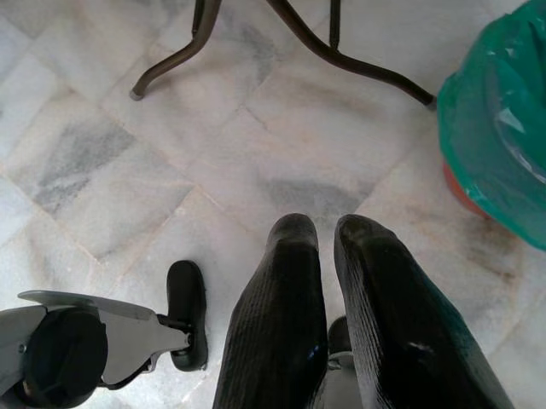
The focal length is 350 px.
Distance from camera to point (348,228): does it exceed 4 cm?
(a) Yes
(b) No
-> (a) Yes
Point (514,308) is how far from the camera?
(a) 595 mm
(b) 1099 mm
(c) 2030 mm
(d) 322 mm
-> (a) 595 mm
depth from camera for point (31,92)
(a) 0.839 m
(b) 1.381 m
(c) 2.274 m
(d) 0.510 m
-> (a) 0.839 m
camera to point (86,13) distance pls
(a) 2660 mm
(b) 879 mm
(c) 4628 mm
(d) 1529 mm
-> (b) 879 mm
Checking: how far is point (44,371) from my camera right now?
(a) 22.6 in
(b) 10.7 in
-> (b) 10.7 in
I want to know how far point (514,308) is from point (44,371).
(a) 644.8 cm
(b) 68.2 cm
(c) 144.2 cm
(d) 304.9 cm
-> (b) 68.2 cm
